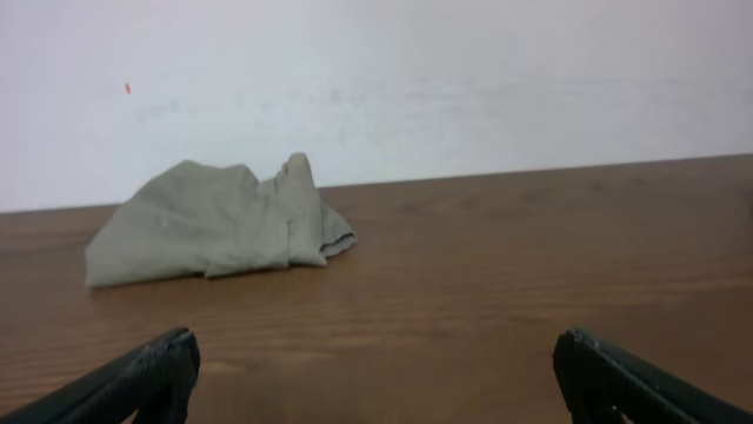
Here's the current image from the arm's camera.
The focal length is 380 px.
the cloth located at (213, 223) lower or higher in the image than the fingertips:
Higher.
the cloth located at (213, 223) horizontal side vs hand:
Left.
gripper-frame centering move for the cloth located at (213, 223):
7.5in to the left, 5.1in down.
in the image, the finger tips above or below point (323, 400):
Above.
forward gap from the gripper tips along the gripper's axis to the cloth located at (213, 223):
12.5in.
